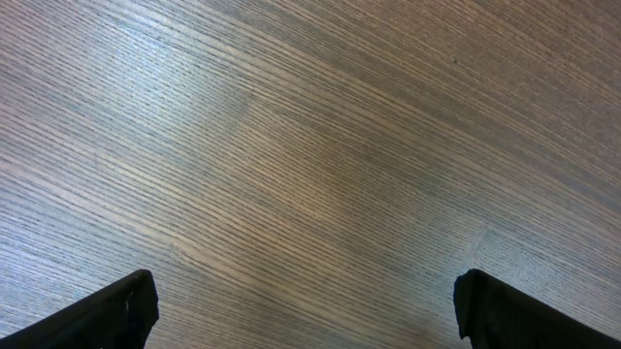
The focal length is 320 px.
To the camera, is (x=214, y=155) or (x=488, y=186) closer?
(x=214, y=155)

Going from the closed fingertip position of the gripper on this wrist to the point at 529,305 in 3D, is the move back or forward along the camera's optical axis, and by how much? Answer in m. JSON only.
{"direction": "back", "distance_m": 0.026}

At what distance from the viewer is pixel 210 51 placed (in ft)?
0.540

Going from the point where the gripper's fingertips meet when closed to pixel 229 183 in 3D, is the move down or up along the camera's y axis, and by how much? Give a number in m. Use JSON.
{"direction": "up", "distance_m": 0.029}

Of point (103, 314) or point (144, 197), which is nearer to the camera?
point (103, 314)

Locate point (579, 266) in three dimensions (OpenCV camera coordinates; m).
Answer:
(0.179, 0.061, 0.209)

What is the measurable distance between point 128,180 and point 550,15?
0.259m

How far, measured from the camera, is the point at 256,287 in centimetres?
18.3

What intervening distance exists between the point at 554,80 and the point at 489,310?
175mm

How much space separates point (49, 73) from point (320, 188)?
0.151 m

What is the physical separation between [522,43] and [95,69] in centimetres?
23.8

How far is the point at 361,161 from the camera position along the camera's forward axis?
0.181 m

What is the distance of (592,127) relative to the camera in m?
0.197

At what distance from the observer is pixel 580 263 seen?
0.684 feet

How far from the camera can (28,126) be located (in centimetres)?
15.8

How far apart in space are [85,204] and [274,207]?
100mm

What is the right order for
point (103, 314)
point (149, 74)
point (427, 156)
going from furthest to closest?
point (427, 156), point (149, 74), point (103, 314)

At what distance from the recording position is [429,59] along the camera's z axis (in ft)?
0.588

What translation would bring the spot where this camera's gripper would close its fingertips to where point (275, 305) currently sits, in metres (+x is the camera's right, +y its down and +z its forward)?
(-0.021, 0.043, 0.090)

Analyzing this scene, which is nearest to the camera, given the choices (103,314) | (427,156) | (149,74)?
(103,314)

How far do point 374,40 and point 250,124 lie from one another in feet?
0.271

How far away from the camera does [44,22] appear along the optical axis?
153 mm

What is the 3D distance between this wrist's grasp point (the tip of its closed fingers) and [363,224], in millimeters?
96

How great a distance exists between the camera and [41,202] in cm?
16.3

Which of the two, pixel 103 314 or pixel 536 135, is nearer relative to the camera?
pixel 103 314

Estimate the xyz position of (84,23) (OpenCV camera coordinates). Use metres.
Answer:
(-0.114, -0.076, 0.156)

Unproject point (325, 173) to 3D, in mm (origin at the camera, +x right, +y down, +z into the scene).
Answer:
(8, -1, 180)
